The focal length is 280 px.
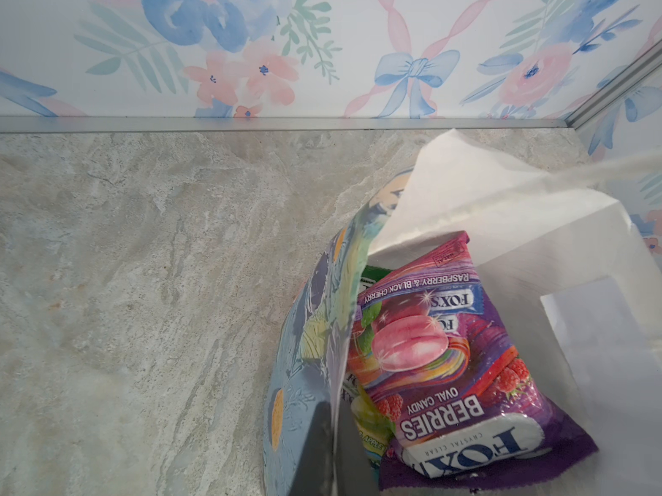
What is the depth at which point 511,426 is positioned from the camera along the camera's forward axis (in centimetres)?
16.5

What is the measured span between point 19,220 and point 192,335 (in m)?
0.212

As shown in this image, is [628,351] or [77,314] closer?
[628,351]

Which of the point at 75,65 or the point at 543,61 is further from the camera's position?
the point at 543,61

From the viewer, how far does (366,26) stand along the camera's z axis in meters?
0.374

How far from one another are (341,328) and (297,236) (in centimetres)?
29.8

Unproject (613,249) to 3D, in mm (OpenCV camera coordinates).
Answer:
(154, 1, 150)

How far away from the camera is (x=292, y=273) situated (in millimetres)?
358

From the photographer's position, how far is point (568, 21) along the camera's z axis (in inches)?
17.69

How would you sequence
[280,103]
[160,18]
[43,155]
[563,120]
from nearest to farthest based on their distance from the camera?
[160,18] < [43,155] < [280,103] < [563,120]

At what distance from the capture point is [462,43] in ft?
1.424

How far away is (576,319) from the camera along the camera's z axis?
0.168 m

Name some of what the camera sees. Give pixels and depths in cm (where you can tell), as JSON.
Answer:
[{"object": "bag", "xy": [310, 345]}, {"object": "purple packet", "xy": [443, 367], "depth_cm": 18.0}]

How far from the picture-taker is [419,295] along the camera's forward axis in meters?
0.198

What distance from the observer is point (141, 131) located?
0.375 m

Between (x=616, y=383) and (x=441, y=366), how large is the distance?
0.299 ft

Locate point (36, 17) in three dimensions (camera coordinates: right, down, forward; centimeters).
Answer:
(-28.3, -20.8, 28.4)

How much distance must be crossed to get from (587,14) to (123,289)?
0.752m
